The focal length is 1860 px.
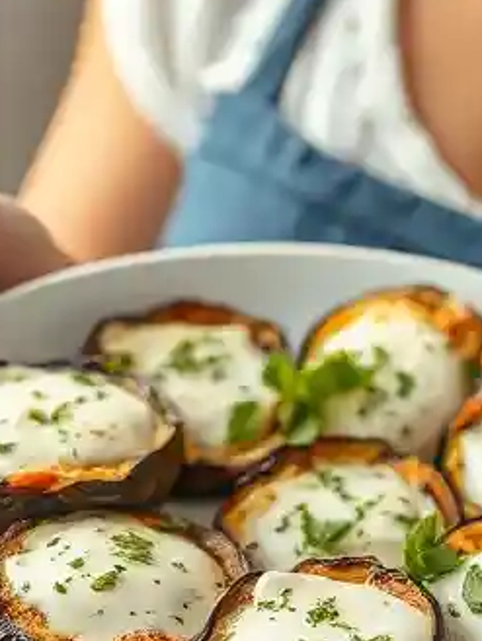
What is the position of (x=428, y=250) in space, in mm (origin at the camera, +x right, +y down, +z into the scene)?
(96, -36, 946)

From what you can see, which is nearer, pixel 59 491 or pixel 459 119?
pixel 59 491

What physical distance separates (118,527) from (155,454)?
4 cm

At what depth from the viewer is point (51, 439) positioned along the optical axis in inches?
31.1

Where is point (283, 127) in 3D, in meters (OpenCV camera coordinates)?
(0.02, -0.10, 0.98)

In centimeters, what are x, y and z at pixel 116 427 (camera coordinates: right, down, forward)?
(-5, 5, 80)

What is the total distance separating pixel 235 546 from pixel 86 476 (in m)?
0.07

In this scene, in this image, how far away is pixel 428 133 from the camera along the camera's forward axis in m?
0.98

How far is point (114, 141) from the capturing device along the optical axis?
110 centimetres

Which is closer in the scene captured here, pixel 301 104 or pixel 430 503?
pixel 430 503

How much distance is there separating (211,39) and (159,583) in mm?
421

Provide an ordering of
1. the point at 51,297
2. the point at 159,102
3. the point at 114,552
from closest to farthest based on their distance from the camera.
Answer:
the point at 114,552 → the point at 51,297 → the point at 159,102

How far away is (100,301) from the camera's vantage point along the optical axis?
0.89m

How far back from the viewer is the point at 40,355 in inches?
34.2

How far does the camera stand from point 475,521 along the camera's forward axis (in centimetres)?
78

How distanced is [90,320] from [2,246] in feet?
0.19

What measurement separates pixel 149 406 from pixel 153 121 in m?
0.31

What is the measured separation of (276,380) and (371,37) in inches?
9.5

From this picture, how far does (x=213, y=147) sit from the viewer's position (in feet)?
3.29

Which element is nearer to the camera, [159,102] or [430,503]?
[430,503]

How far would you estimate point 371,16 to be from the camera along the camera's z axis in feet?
3.31

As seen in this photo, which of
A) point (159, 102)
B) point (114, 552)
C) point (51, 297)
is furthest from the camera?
point (159, 102)

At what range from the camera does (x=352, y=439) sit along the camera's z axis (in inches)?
32.5
